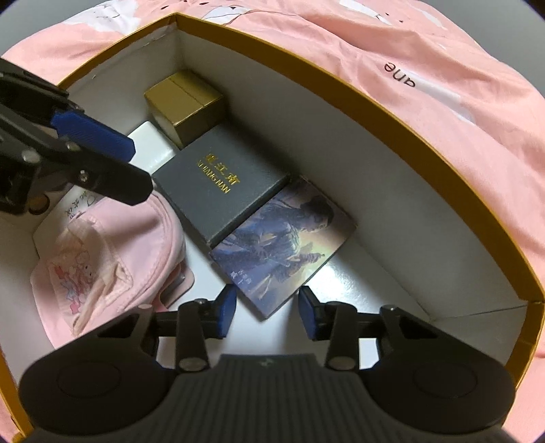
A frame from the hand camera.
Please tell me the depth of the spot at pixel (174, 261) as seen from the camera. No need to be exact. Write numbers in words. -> Fourteen centimetres.
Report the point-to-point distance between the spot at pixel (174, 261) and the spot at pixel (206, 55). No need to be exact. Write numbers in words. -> Fourteen centimetres.
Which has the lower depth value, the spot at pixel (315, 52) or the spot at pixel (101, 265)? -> The spot at pixel (101, 265).
